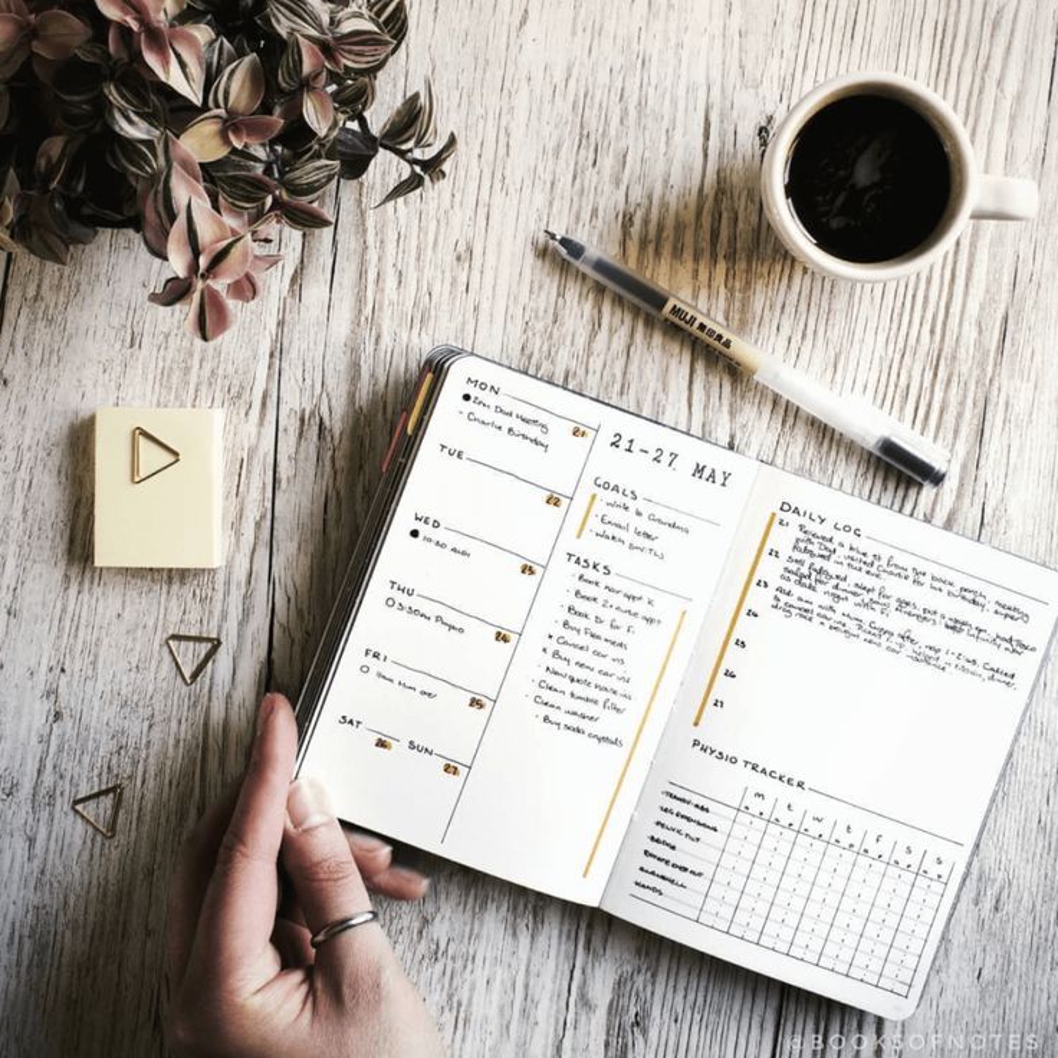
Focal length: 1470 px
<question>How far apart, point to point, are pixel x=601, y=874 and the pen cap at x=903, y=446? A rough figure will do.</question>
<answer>About 17 cm.</answer>
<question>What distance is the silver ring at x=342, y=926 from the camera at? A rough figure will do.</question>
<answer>About 44 cm.</answer>
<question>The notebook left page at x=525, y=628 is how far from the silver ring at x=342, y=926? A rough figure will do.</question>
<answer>About 11 cm.</answer>
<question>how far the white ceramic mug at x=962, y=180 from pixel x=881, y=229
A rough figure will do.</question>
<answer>About 3 cm.</answer>
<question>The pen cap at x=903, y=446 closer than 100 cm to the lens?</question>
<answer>Yes.</answer>
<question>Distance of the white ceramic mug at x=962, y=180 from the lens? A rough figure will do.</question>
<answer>About 44 cm.</answer>
